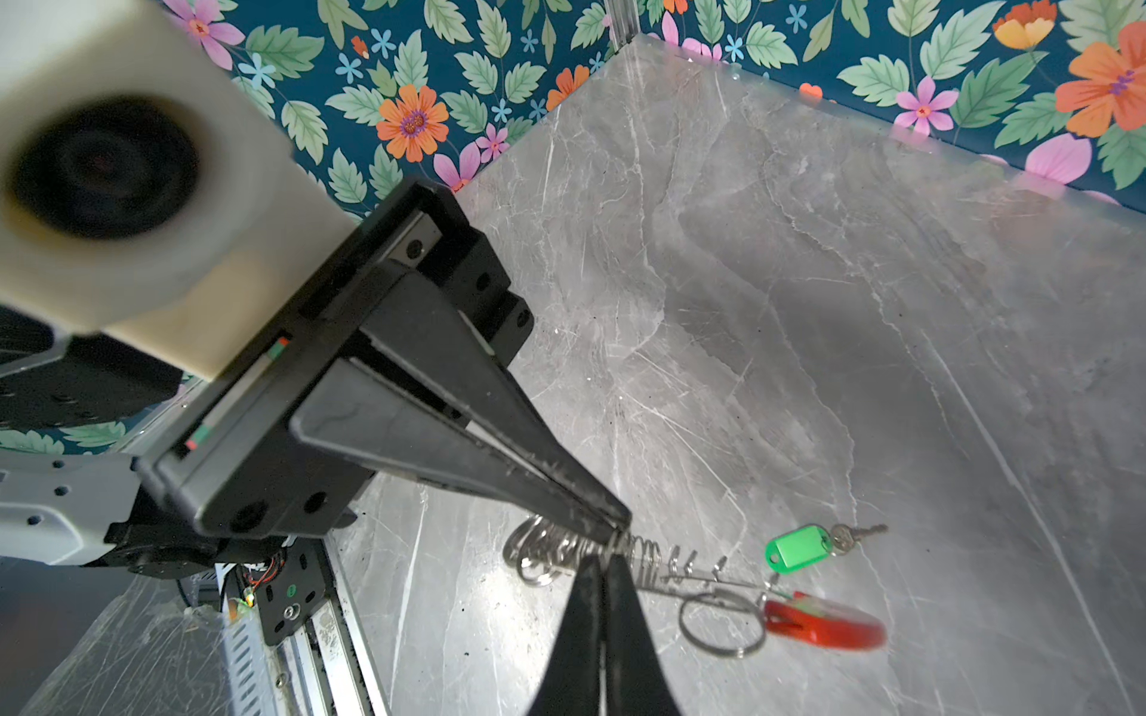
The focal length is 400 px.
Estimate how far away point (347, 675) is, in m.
0.351
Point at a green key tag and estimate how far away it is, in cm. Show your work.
Pixel: (801, 548)
Edge pixels: (767, 562), (829, 536)
Size in pixels = sqrt((829 - 767)^2 + (562 - 536)^2) = 67 px
Actual size ≈ 4.9 cm
Distance from the camera = focal length * actual size / size in pixels = 400 * 4.9 / 67 = 29.3 cm
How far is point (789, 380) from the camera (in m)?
0.355
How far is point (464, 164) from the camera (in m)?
0.659
